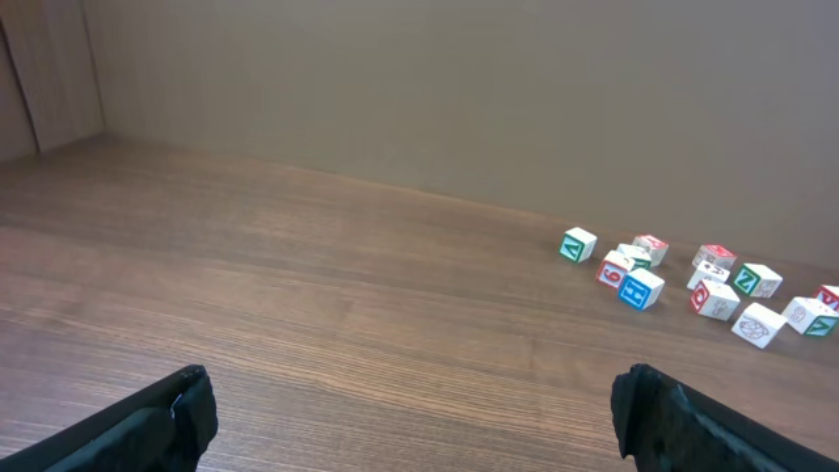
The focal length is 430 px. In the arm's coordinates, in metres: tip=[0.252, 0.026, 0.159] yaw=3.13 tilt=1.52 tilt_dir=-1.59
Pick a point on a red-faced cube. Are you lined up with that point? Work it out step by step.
Red-faced cube: pixel (616, 266)
Going straight down, the gripper lands: below the image
Error right in the image ≈ 0.246 m
Error up in the image ≈ 0.329 m
Image right, in the arm's axes = (cos(yaw), sin(yaw)) = (cos(3.13), sin(3.13)) = (-1.000, 0.012)
Image up, in the arm's axes = (-sin(yaw), cos(yaw)) = (-0.012, -1.000)
Move = error right × image right + error up × image up = 0.246 × (-1.000, 0.012) + 0.329 × (-0.012, -1.000) = (-0.250, -0.326) m
Target = tip + move = (0.252, 0.026) + (-0.250, -0.326) = (0.002, -0.300) m
Distance to move = √((-0.250)² + (-0.326)²) = 0.411 m
Lined up (within 0.02 m)? 0.411 ≥ 0.02, so no
